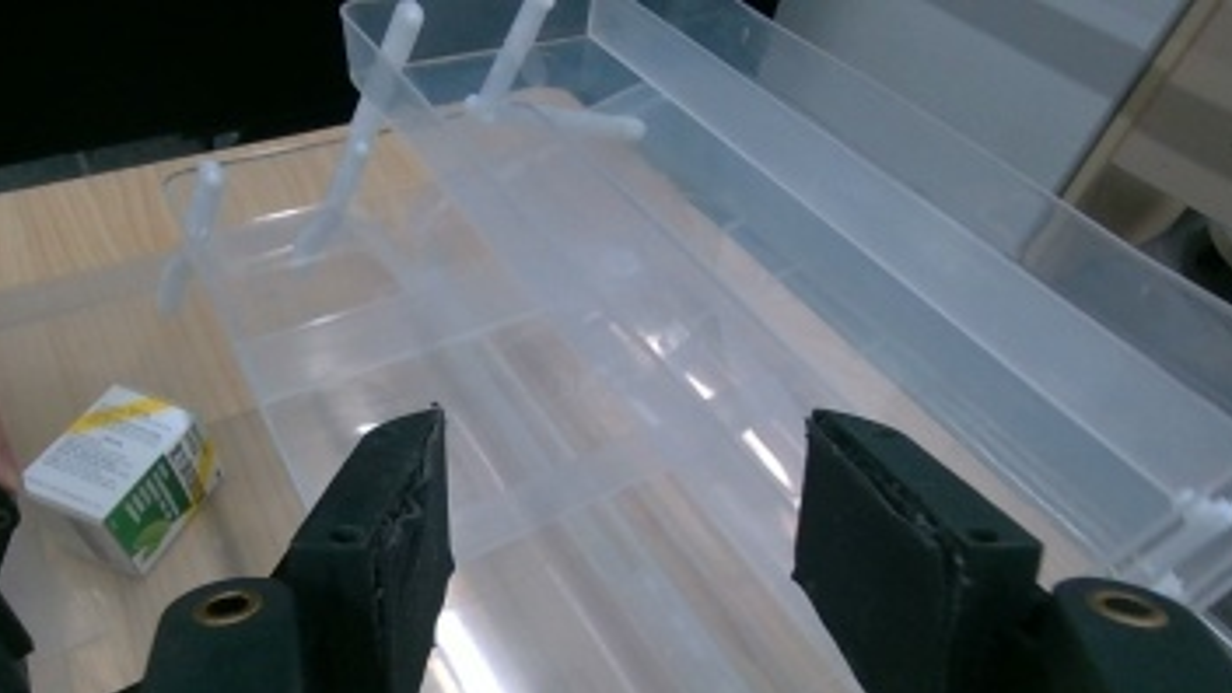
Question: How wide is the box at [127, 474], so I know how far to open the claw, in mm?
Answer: 61 millimetres

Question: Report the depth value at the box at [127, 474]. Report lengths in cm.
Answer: 31.1 centimetres

